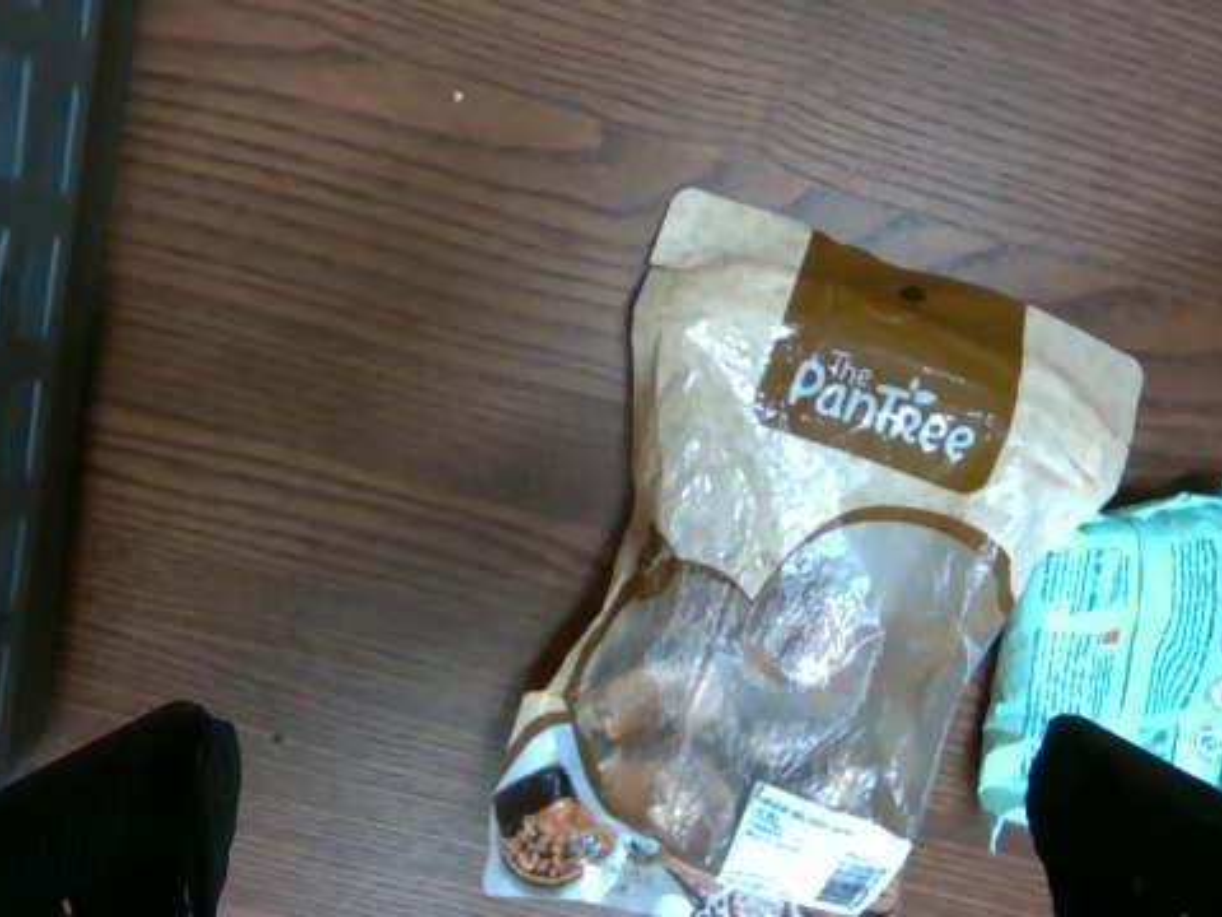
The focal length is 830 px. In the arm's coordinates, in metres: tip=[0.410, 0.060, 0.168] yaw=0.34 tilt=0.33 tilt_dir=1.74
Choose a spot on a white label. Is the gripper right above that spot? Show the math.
White label: pixel (815, 857)
Where the gripper would land: (589, 494)
Gap right in the image ~ 0.068 m
Gap up in the image ~ -0.104 m
Image right, in the arm's axes = (cos(yaw), sin(yaw)) = (cos(0.34), sin(0.34)) = (0.943, 0.333)
Image up, in the arm's axes = (-sin(yaw), cos(yaw)) = (-0.333, 0.943)
Move = gap right * image right + gap up * image up = 0.068 * (0.943, 0.333) + (-0.104) * (-0.333, 0.943) = (0.099, -0.075) m
New position = tip + move = (0.410, 0.060) + (0.099, -0.075) = (0.509, -0.015) m
Length of the move = sqrt(0.099**2 + (-0.075)**2) = 0.124 m
Lined up (within 0.02 m)? 0.124 >= 0.02, so no
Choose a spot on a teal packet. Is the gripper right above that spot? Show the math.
Teal packet: pixel (1126, 627)
Where the gripper would land: (589, 494)
Gap right in the image ~ 0.165 m
Gap up in the image ~ -0.036 m
Image right, in the arm's axes = (cos(yaw), sin(yaw)) = (cos(0.34), sin(0.34)) = (0.943, 0.333)
Image up, in the arm's axes = (-sin(yaw), cos(yaw)) = (-0.333, 0.943)
Move = gap right * image right + gap up * image up = 0.165 * (0.943, 0.333) + (-0.036) * (-0.333, 0.943) = (0.168, 0.021) m
New position = tip + move = (0.410, 0.060) + (0.168, 0.021) = (0.578, 0.081) m
Length of the move = sqrt(0.168**2 + 0.021**2) = 0.169 m
Lined up (within 0.02 m)? 0.169 >= 0.02, so no
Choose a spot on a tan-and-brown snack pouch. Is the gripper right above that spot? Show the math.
Tan-and-brown snack pouch: pixel (884, 421)
Where the gripper would land: (589, 494)
Gap right in the image ~ 0.082 m
Gap up in the image ~ 0.027 m
Image right, in the arm's axes = (cos(yaw), sin(yaw)) = (cos(0.34), sin(0.34)) = (0.943, 0.333)
Image up, in the arm's axes = (-sin(yaw), cos(yaw)) = (-0.333, 0.943)
Move = gap right * image right + gap up * image up = 0.082 * (0.943, 0.333) + 0.027 * (-0.333, 0.943) = (0.068, 0.053) m
New position = tip + move = (0.410, 0.060) + (0.068, 0.053) = (0.478, 0.113) m
Length of the move = sqrt(0.068**2 + 0.053**2) = 0.086 m
Lined up (within 0.02 m)? 0.086 >= 0.02, so no
